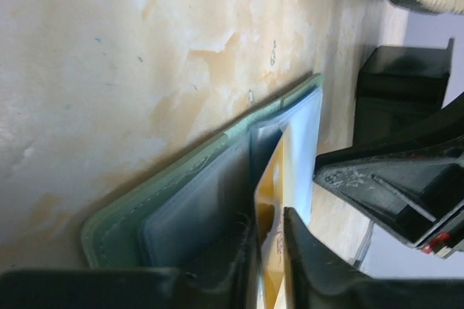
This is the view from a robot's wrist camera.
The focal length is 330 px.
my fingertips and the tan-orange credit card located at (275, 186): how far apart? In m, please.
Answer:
0.014 m
